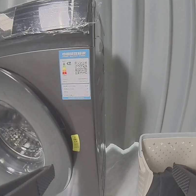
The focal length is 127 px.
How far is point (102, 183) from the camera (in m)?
0.46
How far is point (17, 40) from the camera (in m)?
0.23
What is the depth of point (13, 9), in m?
0.21
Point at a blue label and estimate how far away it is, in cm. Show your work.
Pixel: (75, 74)
Edge pixels: (74, 49), (75, 99)
Size in the image = sqrt((75 - 74)^2 + (99 - 49)^2) = 50 px
Actual size: about 10.7 cm
Distance from the camera = focal length * actual size / size in the image = 127 * 10.7 / 50 = 27.2 cm
